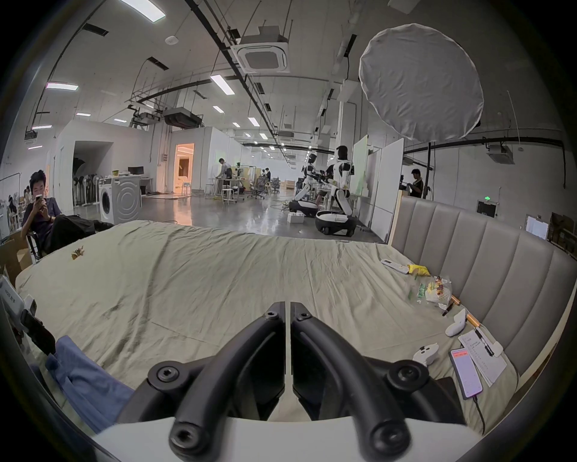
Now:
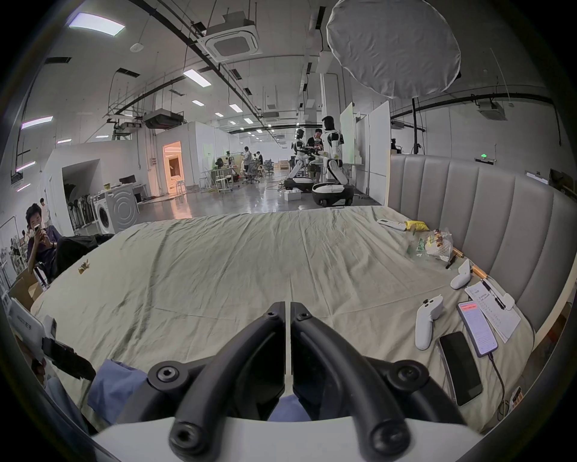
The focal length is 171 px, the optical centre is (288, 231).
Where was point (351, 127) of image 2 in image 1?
[363, 159]
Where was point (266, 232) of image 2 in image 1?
[271, 258]
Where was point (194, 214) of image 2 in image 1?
[195, 219]
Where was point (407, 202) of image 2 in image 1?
[411, 245]
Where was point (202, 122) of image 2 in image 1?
[219, 129]
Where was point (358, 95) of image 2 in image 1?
[373, 127]
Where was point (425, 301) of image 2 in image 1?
[422, 348]
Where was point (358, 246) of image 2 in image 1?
[362, 287]
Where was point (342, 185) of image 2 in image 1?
[346, 215]
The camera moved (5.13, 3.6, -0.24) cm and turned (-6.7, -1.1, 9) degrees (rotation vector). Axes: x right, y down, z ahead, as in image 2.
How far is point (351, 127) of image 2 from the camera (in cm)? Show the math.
Same point in image 1: (363, 159)
Lens distortion: too large to triangulate
Depth ≈ 330.4 cm
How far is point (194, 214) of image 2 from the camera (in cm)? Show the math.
Same point in image 1: (195, 219)
Lens distortion: too large to triangulate
Depth ≈ 333.5 cm
